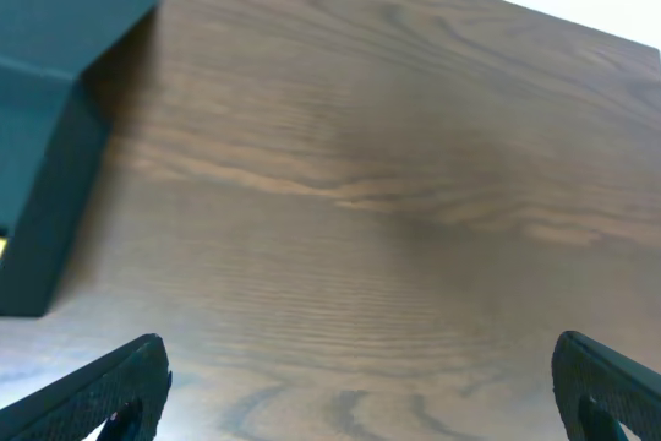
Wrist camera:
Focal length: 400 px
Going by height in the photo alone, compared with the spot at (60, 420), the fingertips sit higher.
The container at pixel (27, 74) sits 36 cm from the gripper's fingertips.
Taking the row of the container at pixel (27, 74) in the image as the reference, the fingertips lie below it.
